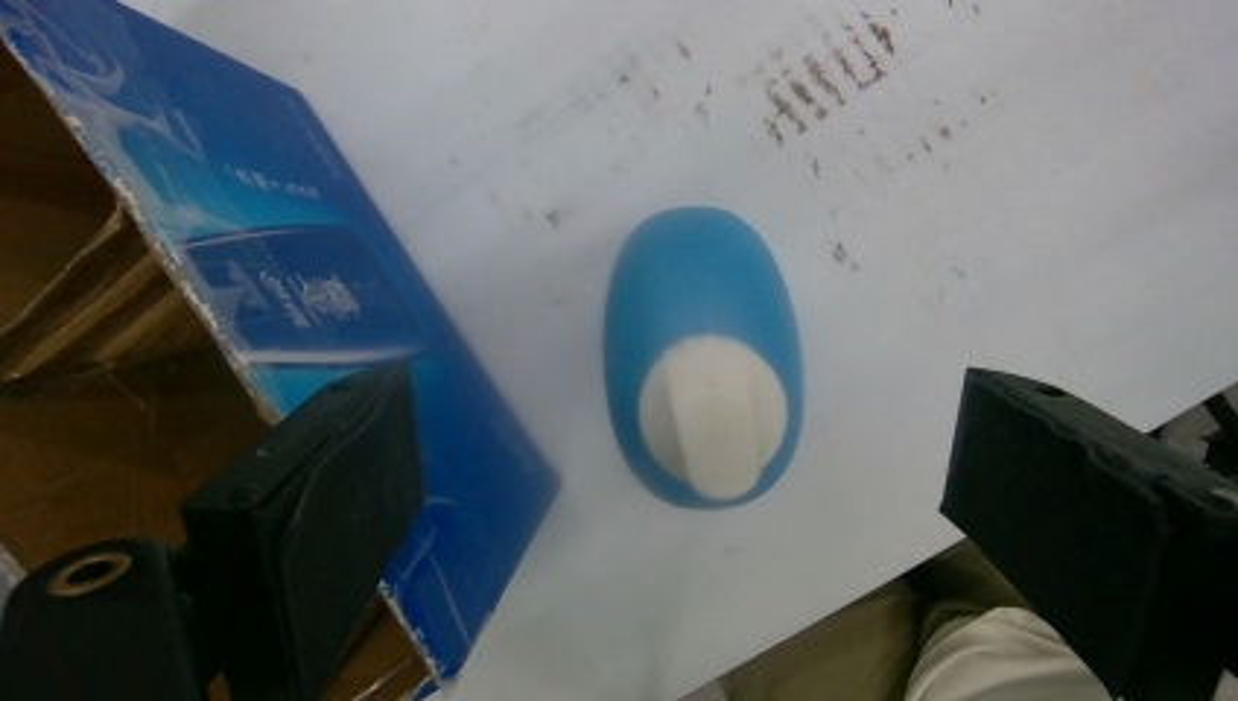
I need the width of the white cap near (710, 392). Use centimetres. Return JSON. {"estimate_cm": 3.2}
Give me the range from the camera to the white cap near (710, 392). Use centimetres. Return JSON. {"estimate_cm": 13.5}
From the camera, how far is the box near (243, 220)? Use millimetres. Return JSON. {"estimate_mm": 205}
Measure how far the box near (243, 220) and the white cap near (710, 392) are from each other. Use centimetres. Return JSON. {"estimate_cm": 16.6}
